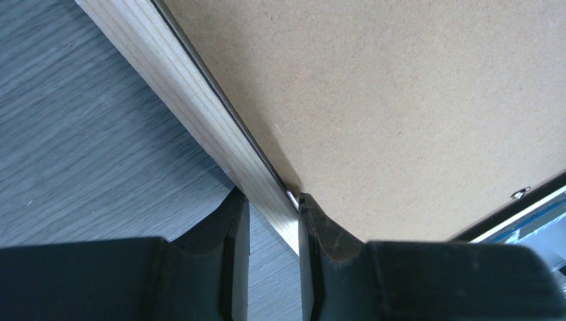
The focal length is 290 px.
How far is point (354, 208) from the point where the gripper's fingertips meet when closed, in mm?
67

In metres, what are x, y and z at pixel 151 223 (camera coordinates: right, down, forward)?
(-0.065, 0.031, 0.143)

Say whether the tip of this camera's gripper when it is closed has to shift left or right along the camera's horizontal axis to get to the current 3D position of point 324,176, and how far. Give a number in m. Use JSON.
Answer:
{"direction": "right", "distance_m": 0.026}

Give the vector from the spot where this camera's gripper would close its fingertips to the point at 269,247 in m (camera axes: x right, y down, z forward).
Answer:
(-0.006, 0.040, 0.044)

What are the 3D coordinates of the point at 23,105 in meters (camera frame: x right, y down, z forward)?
(-0.084, -0.018, 0.092)

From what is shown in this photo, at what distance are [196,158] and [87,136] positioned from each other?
0.042m

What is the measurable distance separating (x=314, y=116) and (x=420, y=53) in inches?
2.20

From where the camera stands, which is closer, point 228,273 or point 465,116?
point 228,273

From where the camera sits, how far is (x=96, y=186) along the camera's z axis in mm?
119

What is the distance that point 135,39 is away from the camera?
3.26 inches

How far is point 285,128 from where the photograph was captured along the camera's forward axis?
132 millimetres

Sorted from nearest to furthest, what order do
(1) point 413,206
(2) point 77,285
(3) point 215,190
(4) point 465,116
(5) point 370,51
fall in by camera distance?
(2) point 77,285 < (5) point 370,51 < (3) point 215,190 < (4) point 465,116 < (1) point 413,206

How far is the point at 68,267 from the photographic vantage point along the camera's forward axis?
32 millimetres

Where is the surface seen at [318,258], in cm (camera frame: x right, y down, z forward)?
(0.9, 2.4, 7.1)

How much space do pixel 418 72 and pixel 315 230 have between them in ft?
0.314

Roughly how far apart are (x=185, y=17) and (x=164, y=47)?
1.3 centimetres

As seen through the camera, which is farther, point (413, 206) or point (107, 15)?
point (413, 206)

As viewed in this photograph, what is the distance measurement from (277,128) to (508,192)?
0.249m

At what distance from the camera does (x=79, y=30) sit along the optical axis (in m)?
0.085

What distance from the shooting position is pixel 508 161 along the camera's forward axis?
22.5 centimetres

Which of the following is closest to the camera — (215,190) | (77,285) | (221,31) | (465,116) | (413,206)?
(77,285)

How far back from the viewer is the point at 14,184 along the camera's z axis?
106 mm

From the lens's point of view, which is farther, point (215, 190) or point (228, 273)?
point (215, 190)

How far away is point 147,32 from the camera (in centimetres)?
8.2

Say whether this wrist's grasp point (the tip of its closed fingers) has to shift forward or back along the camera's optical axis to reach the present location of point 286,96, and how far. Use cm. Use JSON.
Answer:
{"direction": "back", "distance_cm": 2.8}

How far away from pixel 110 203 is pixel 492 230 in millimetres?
336

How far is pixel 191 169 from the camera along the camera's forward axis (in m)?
0.131
